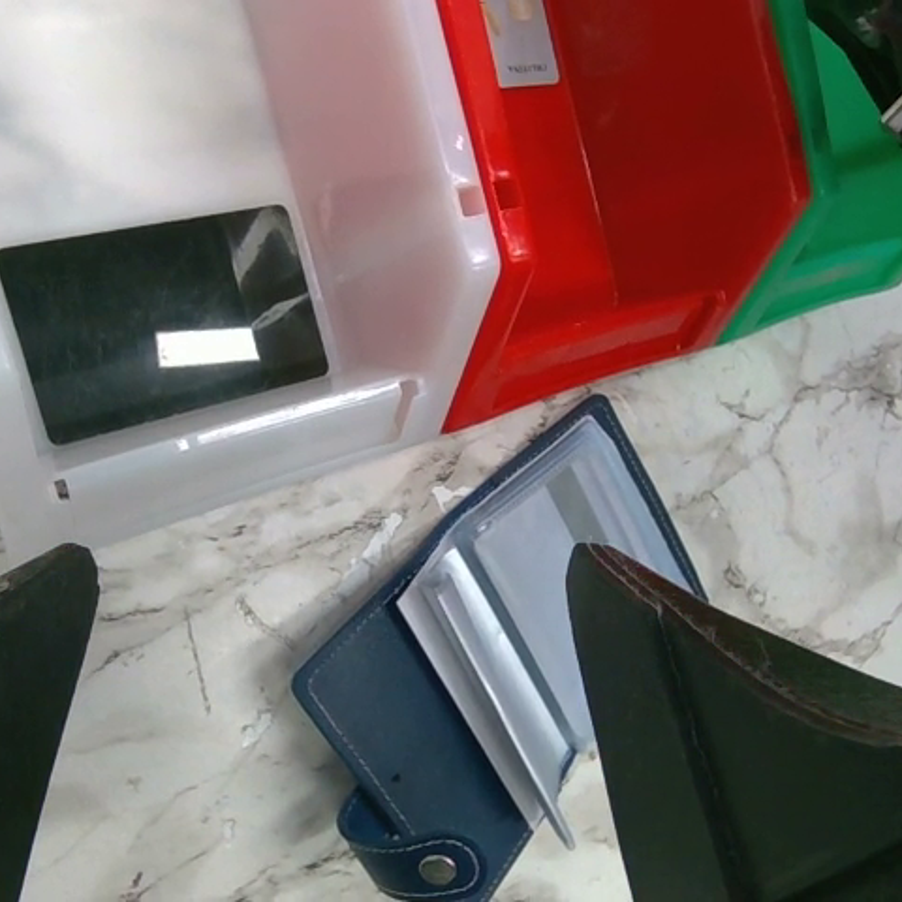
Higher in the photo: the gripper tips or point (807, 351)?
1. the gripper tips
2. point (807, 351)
2

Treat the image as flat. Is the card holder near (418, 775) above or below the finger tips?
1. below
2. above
1

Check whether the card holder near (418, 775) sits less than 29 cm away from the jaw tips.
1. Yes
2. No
1

